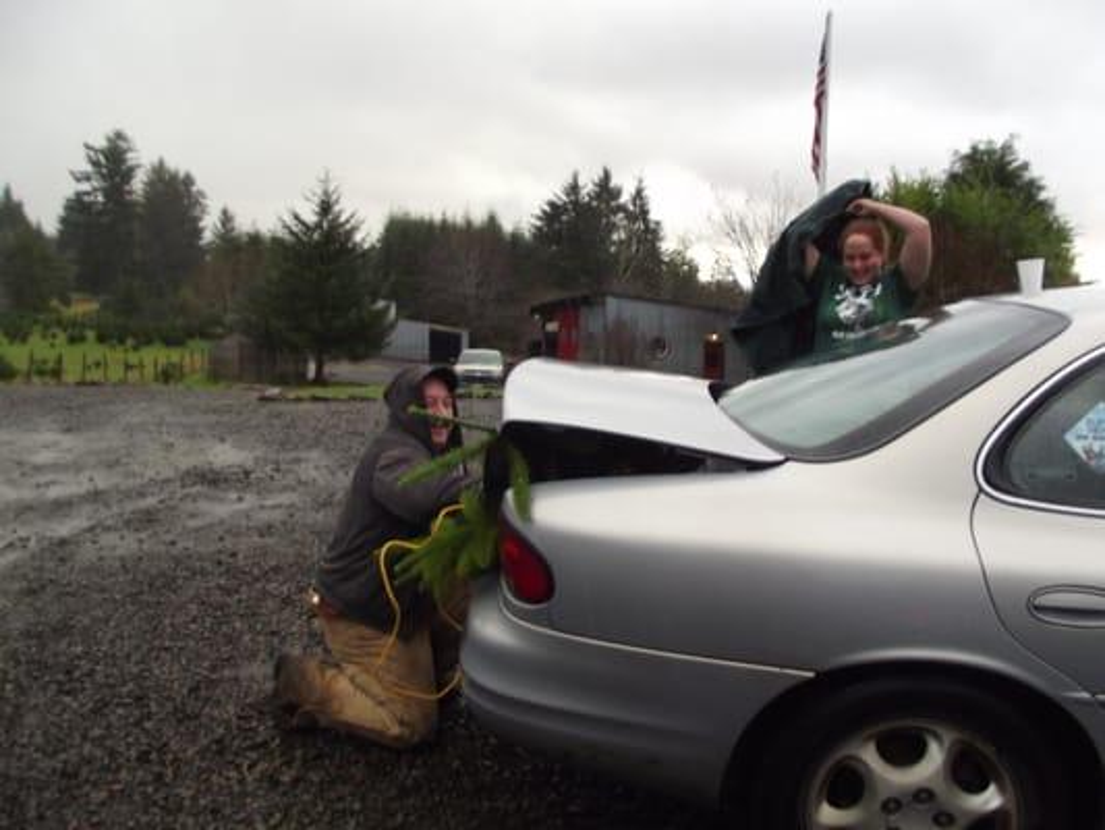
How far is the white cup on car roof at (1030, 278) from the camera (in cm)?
299.0
